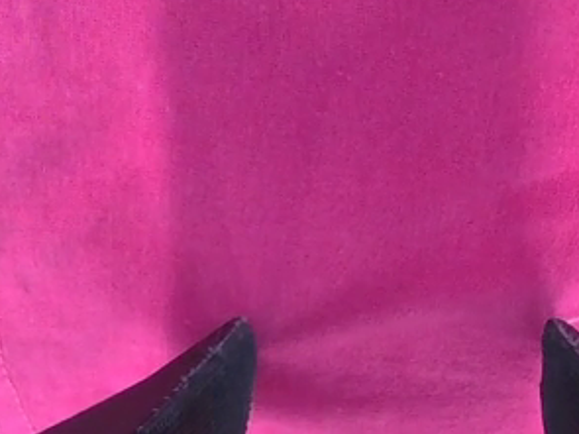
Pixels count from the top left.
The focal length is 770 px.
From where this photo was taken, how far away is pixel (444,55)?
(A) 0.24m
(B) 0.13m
(B)
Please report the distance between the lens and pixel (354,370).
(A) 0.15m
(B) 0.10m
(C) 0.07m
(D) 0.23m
(A)
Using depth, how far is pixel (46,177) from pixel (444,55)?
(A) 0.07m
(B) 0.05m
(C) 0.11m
(A)
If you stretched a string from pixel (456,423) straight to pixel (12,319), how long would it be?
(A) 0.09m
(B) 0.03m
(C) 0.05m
(A)
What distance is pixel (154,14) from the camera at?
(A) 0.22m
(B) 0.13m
(B)
